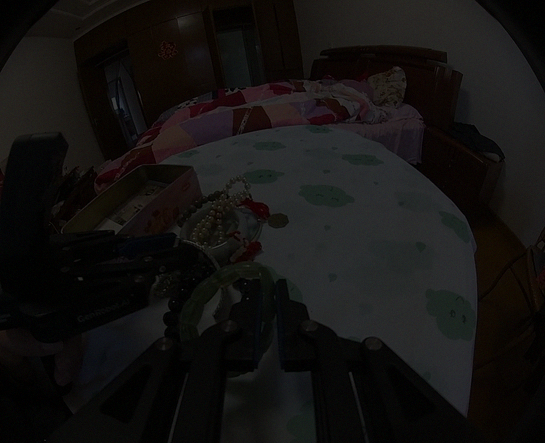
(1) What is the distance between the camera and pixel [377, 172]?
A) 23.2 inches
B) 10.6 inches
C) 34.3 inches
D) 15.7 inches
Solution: B
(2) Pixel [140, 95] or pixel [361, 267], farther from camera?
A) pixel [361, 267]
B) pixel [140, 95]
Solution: B
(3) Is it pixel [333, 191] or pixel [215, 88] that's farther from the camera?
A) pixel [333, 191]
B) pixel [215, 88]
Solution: B
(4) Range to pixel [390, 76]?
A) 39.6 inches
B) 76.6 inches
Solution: A
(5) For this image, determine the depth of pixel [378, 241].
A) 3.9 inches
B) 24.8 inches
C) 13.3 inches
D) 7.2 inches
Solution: D
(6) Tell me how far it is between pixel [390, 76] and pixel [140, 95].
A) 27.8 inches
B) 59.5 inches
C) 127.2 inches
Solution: C
